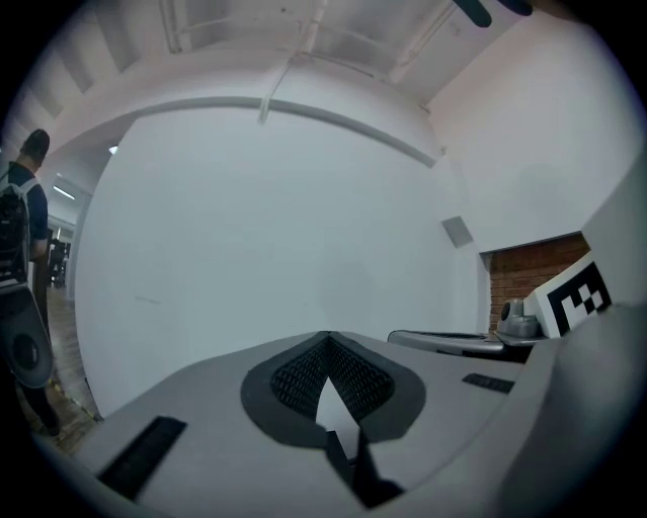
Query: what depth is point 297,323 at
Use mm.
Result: 535
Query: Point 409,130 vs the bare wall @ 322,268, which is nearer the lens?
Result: bare wall @ 322,268
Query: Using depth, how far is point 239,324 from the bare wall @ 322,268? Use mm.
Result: 367
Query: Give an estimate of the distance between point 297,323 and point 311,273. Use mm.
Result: 192
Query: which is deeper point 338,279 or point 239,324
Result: point 338,279
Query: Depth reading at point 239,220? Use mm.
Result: 523
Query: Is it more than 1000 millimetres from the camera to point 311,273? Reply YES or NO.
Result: NO
